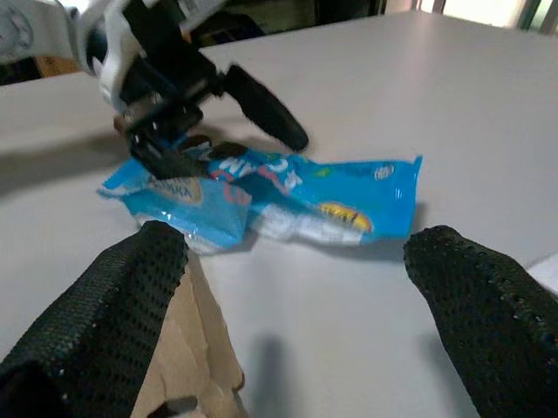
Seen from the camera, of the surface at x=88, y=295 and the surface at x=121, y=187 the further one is the surface at x=121, y=187.
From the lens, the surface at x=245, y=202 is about 202 mm away.
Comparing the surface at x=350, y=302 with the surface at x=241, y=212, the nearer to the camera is the surface at x=350, y=302.
